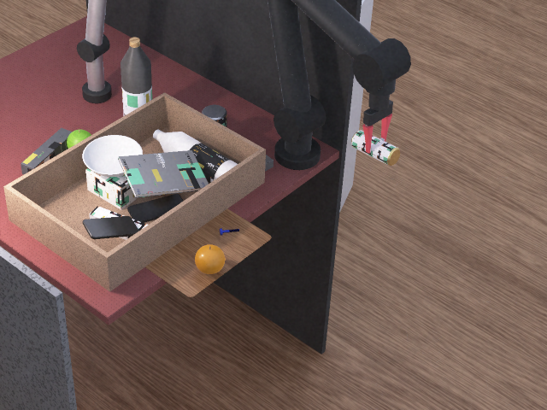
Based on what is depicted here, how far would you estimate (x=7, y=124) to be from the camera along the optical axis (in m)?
3.300

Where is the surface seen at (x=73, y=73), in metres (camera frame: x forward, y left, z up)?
(3.516, 0.642, 0.422)

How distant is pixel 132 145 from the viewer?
3061mm

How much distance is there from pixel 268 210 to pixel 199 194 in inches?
30.14

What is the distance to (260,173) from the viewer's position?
3.098 metres

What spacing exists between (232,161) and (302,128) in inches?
8.59

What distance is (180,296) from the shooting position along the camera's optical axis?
4.038 meters

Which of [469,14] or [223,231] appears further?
[469,14]

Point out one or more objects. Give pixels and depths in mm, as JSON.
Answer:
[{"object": "book", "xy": [162, 173], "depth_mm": 2967}, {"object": "bowl", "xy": [108, 154], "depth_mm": 3068}]

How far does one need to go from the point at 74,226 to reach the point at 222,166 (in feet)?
1.440

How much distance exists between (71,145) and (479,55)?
9.108 ft

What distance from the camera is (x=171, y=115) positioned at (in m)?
3.262

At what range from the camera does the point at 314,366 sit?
3807 millimetres

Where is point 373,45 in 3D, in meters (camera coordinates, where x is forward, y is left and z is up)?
(2.791, -0.254, 0.407)

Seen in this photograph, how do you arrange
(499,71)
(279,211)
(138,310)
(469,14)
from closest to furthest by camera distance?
(279,211), (138,310), (499,71), (469,14)

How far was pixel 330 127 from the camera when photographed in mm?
3241

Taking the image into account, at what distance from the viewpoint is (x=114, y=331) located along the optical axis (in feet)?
12.777

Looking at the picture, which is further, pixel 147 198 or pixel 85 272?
pixel 147 198
